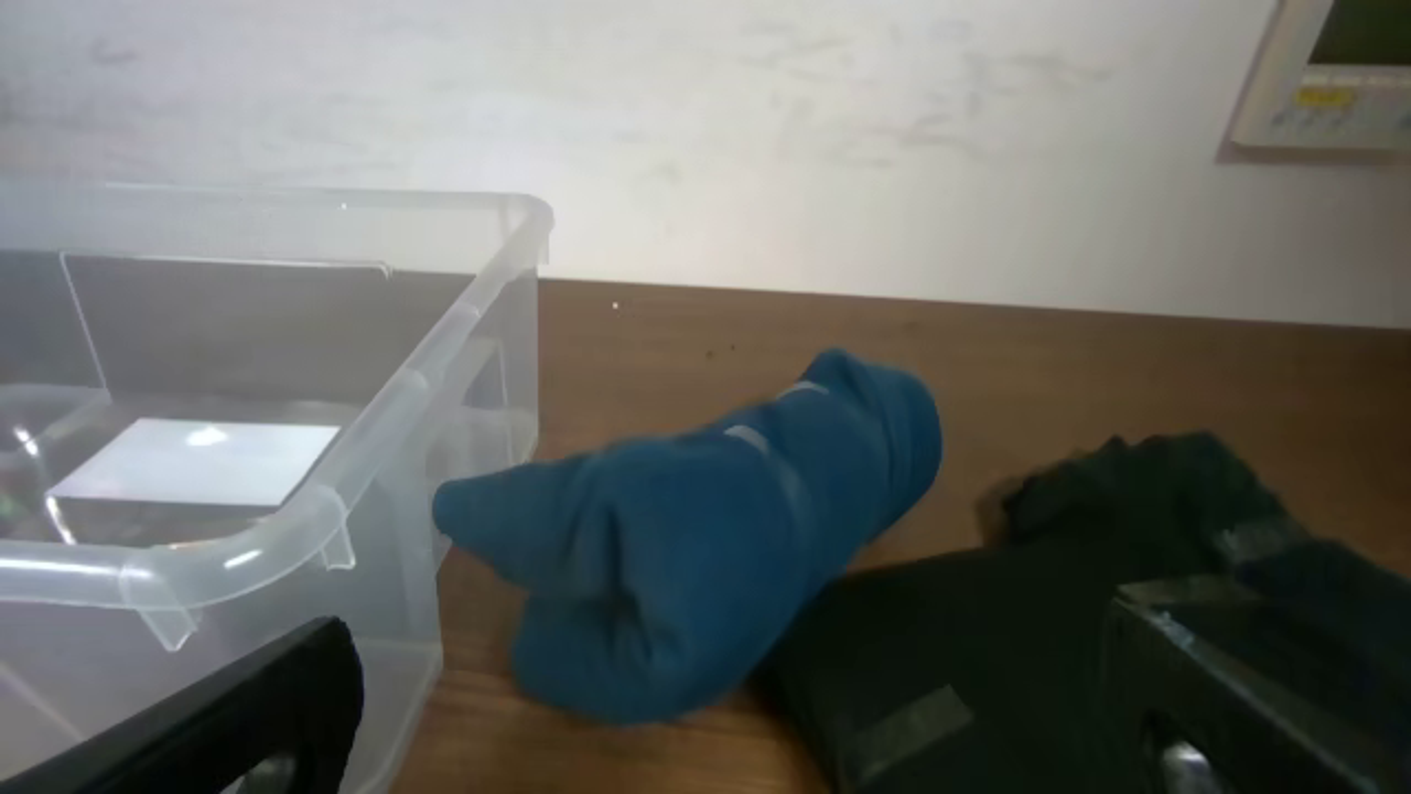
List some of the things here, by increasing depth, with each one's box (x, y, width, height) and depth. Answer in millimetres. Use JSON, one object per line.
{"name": "blue cloth", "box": [432, 351, 509, 372], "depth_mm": 203}
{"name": "black cloth", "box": [756, 434, 543, 360], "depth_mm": 232}
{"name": "white paper card", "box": [49, 419, 291, 88], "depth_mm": 397}
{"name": "clear plastic bin", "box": [0, 183, 551, 609], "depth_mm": 427}
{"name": "white wall-mounted device", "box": [1232, 0, 179, 150], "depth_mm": 503}

